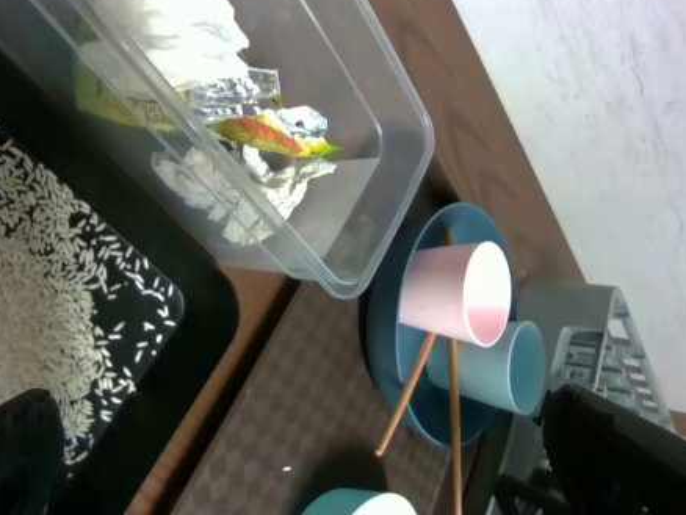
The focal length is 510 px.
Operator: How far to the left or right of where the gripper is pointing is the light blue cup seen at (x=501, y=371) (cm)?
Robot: right: 15.8 cm
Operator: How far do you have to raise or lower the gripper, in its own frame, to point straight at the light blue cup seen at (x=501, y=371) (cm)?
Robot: down: 19.7 cm
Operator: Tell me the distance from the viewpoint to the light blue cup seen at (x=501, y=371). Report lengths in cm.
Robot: ~39.3 cm
